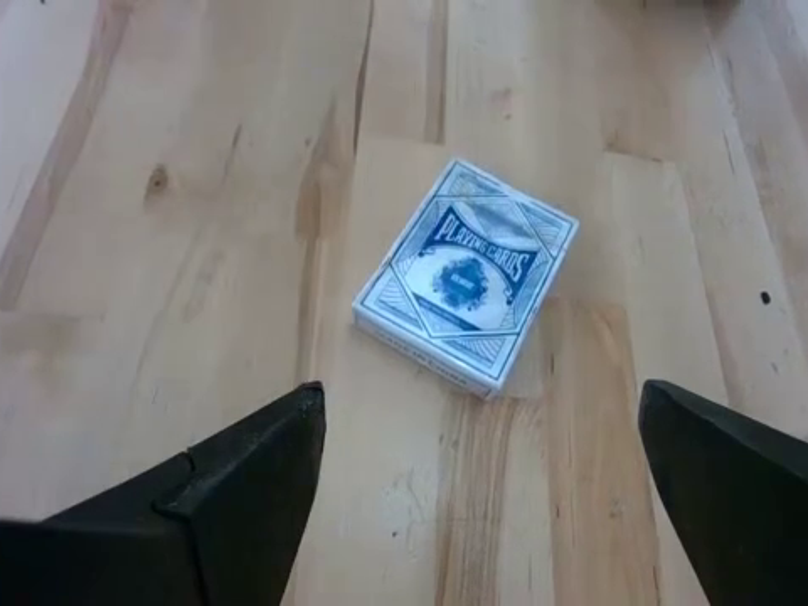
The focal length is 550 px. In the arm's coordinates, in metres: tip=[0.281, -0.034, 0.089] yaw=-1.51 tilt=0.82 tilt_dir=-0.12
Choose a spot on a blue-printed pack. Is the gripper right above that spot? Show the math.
Blue-printed pack: at (450, 297)
Where the gripper would land: (415, 481)
Error right in the picture ≈ 0.011 m
Error up in the picture ≈ 0.068 m
Picture right, in the arm's axes = (cos(yaw), sin(yaw)) = (cos(-1.51), sin(-1.51)) = (0.061, -0.998)
Picture up, in the arm's axes = (-sin(yaw), cos(yaw)) = (0.998, 0.061)
Move = error right × picture right + error up × picture up = 0.011 × (0.061, -0.998) + 0.068 × (0.998, 0.061) = (0.069, -0.007) m
Goal = tip + move = (0.281, -0.034) + (0.069, -0.007) = (0.350, -0.041) m
Length of the move = √(0.069² + (-0.007)²) = 0.069 m
Lined up (within 0.02 m)? 0.069 ≥ 0.02, so no
